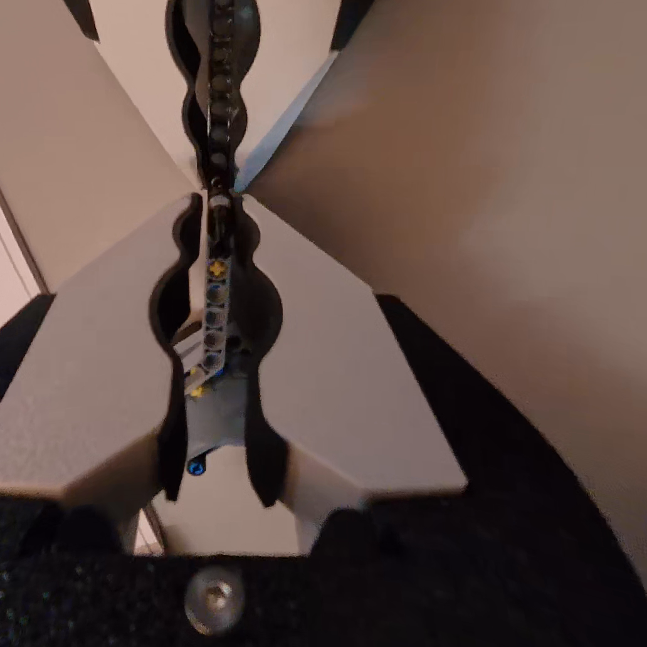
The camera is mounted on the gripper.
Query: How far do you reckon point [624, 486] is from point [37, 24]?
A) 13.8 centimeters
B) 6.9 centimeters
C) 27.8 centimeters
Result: C
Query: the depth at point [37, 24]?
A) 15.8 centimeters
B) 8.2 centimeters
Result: A
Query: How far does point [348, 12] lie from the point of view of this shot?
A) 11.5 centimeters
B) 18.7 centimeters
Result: A
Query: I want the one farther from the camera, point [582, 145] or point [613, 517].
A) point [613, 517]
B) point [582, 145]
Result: A
